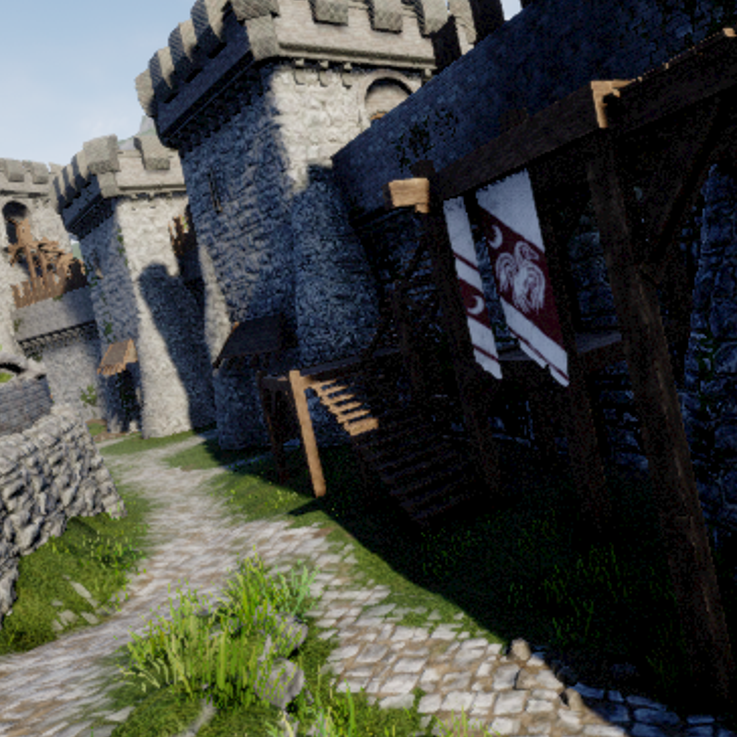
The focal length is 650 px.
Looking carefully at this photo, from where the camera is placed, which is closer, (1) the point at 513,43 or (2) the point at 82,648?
(2) the point at 82,648

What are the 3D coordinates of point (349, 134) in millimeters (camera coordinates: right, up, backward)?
(-644, 8841, -23779)

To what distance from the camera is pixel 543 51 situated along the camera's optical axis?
12538 mm

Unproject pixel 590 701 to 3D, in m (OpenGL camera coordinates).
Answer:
(2.31, -3.36, -6.80)

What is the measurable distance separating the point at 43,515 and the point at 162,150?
29674 millimetres

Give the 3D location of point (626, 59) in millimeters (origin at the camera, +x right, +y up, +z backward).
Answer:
(4724, 5669, -10738)

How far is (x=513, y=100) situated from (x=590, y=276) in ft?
14.3

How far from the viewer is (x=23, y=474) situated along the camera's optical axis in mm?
14216

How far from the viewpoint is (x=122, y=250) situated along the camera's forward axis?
39.6 meters

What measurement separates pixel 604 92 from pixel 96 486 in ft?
57.2

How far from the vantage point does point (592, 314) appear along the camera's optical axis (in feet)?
45.9

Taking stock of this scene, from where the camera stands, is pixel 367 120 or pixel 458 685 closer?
pixel 458 685

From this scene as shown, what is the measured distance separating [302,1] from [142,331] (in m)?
23.0

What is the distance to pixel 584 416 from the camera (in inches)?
397

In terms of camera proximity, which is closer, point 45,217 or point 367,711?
point 367,711

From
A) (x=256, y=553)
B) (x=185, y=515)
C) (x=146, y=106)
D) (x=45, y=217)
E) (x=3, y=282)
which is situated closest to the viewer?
(x=256, y=553)

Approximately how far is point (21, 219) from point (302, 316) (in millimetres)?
50085

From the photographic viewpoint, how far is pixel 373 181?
20.8 metres

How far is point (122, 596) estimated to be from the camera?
13666mm

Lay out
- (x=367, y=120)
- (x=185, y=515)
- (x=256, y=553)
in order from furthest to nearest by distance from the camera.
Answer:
(x=367, y=120), (x=185, y=515), (x=256, y=553)

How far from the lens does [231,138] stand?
25.7 metres

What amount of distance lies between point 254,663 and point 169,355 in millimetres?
35753

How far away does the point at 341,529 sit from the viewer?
1404 centimetres
